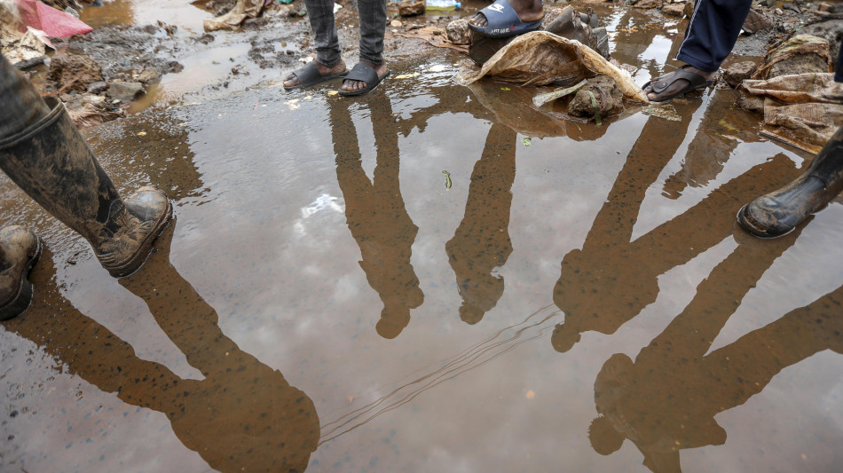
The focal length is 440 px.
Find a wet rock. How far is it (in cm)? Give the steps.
Position in the image: (601, 96)
Edge pixels: (568, 108), (620, 90)
Apparent size = √((620 - 568)² + (108 - 90)²) = 55 px
Actual size ≈ 17.1 cm
Distance from the camera = focal length · actual size / apparent size = 440 · 17.1 / 55 = 136.8 cm
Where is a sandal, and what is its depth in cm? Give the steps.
Position in the image: (673, 78)
Edge pixels: (643, 90), (713, 81)
Apparent size = √((713 - 643)² + (90 - 81)²) = 71 px
Actual size ≈ 23.6 cm
Distance from the camera = focal length · actual size / apparent size = 440 · 23.6 / 71 = 146.3 cm
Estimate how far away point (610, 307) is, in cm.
86.6
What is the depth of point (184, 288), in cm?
94.0
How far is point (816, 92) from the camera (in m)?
1.285
